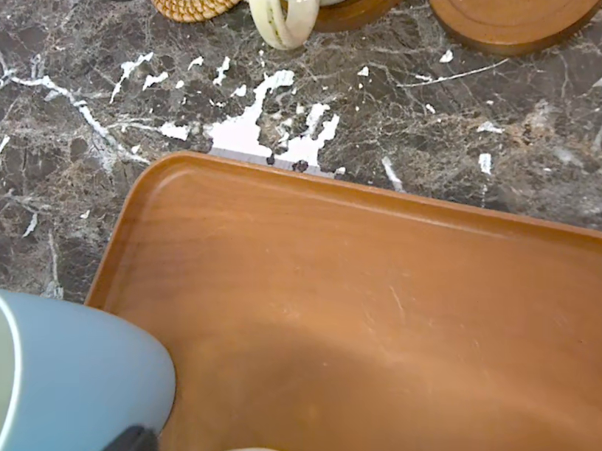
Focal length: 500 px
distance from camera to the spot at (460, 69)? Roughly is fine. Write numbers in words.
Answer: twenty-seven centimetres
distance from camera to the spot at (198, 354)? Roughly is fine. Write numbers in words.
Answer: thirty centimetres
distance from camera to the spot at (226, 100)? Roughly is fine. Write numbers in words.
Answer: thirty-four centimetres
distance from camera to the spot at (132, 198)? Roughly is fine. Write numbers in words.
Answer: thirty-three centimetres
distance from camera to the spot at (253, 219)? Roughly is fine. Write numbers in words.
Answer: thirty-one centimetres
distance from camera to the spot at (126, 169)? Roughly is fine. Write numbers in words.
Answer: thirty-six centimetres
